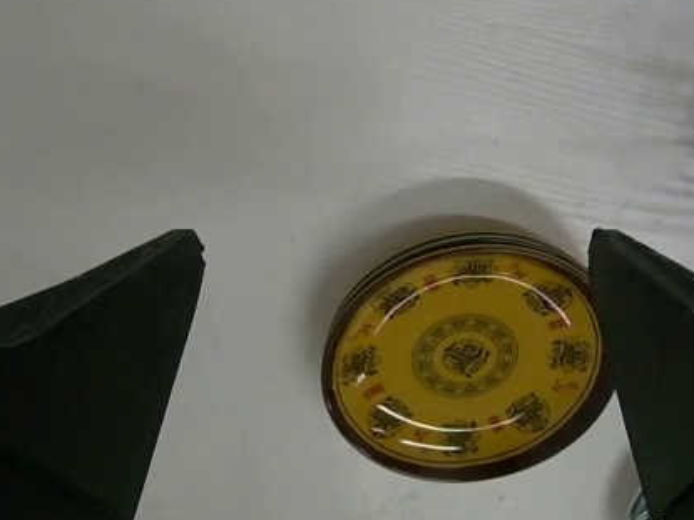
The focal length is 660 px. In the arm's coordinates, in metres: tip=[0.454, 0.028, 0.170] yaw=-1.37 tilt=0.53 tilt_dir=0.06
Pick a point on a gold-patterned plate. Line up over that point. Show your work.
Gold-patterned plate: pixel (465, 358)
Going straight down, the gripper lands at: (375, 84)
Error right in the picture ≈ 0.042 m
Error up in the picture ≈ -0.143 m
Picture right, in the arm's axes = (cos(yaw), sin(yaw)) = (cos(-1.37), sin(-1.37)) = (0.199, -0.980)
Picture up, in the arm's axes = (-sin(yaw), cos(yaw)) = (0.980, 0.199)
Move = error right × picture right + error up × picture up = 0.042 × (0.199, -0.980) + (-0.143) × (0.980, 0.199) = (-0.132, -0.070) m
Goal = tip + move = (0.454, 0.028) + (-0.132, -0.070) = (0.322, -0.042) m
Distance to move = √((-0.132)² + (-0.070)²) = 0.149 m
Already lined up (within 0.02 m)? 0.149 ≥ 0.02, so no
